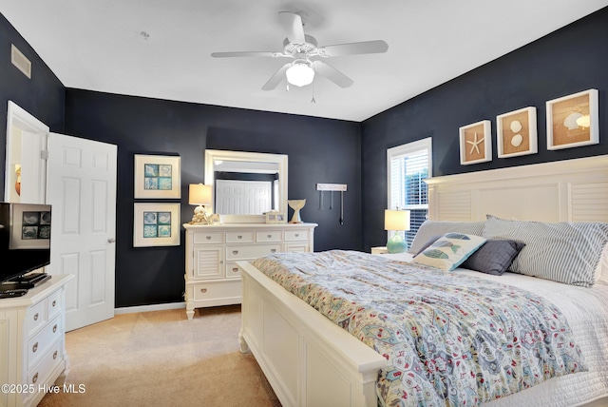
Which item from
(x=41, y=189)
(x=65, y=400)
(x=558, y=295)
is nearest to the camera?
(x=558, y=295)

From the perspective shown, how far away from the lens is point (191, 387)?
2336mm

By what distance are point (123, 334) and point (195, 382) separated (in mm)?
1402

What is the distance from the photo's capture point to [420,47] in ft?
9.50

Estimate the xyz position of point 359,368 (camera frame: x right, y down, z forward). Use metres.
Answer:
(0.18, 0.52, 1.05)

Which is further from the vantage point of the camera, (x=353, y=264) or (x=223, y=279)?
(x=223, y=279)

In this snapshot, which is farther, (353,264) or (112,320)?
(112,320)

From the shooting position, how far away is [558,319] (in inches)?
61.1

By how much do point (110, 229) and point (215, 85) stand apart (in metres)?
2.06

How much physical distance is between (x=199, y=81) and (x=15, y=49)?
60.1 inches

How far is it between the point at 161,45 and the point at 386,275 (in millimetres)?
2631

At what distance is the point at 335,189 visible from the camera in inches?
202

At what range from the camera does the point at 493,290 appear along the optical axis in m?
1.67

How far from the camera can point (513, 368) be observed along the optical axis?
135 cm

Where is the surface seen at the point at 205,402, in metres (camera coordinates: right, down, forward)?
(-0.64, 1.30, 2.15)

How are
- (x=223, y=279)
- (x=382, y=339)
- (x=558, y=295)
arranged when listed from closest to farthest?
1. (x=382, y=339)
2. (x=558, y=295)
3. (x=223, y=279)

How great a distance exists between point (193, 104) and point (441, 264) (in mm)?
3632

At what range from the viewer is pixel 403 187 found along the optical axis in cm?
454

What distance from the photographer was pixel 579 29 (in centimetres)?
251

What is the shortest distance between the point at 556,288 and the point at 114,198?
4.18 meters

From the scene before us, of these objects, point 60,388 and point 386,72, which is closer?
point 60,388

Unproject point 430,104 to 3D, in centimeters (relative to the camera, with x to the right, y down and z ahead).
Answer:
(152, -119, 397)

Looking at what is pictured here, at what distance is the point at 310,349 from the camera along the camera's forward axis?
154 cm
